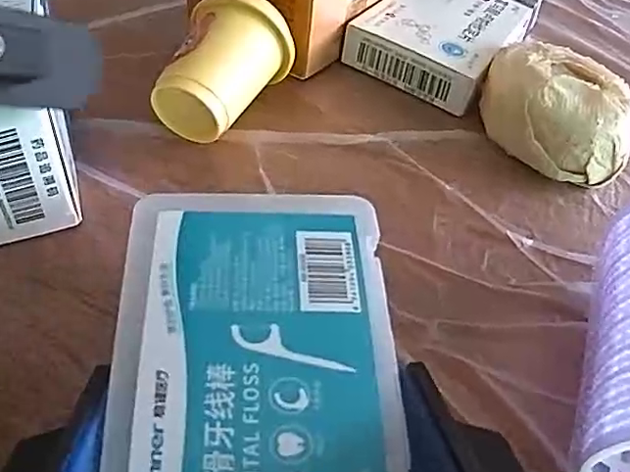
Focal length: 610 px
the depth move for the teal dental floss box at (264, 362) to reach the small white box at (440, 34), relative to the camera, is farther
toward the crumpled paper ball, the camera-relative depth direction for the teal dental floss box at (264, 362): farther
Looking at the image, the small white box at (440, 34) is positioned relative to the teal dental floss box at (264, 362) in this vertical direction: up.
